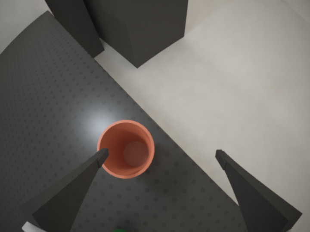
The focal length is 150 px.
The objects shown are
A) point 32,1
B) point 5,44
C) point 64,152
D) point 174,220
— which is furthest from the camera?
point 5,44

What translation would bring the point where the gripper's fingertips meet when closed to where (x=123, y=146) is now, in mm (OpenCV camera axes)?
(-55, 13, 91)

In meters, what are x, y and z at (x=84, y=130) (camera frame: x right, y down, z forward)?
(-0.128, 0.025, 0.246)

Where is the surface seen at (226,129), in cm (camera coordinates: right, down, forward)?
(49.8, 9.4, 94.1)

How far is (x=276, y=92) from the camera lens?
1.01 m

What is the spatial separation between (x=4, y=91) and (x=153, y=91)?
0.91 m

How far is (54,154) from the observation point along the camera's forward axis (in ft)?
0.77

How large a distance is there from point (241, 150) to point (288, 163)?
51.3 centimetres

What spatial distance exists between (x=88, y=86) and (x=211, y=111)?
890 mm

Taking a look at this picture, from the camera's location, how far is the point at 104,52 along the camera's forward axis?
4.036 ft

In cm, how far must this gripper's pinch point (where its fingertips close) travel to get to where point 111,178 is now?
13.2

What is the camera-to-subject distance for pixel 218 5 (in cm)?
147.1

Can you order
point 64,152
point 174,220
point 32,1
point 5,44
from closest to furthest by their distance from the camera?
point 174,220 < point 64,152 < point 32,1 < point 5,44

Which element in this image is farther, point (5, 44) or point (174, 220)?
point (5, 44)

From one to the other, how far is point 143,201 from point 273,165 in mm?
1132

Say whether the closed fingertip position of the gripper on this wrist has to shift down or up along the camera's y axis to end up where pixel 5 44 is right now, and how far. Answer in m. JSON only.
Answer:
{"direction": "up", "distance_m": 0.390}

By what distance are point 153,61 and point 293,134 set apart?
1.40m

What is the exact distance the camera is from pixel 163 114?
1.00 meters

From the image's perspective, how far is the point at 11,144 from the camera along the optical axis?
0.796ft

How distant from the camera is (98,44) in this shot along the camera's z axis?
1131 mm

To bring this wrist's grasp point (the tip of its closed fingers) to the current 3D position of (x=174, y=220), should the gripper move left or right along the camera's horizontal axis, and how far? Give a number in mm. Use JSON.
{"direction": "right", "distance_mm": 24}

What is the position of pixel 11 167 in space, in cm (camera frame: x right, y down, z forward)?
(-35.5, 12.7, 22.4)

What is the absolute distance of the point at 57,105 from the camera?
10.51 inches

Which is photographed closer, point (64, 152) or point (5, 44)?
point (64, 152)

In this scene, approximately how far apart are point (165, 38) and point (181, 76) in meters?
0.34

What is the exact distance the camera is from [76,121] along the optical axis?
253mm
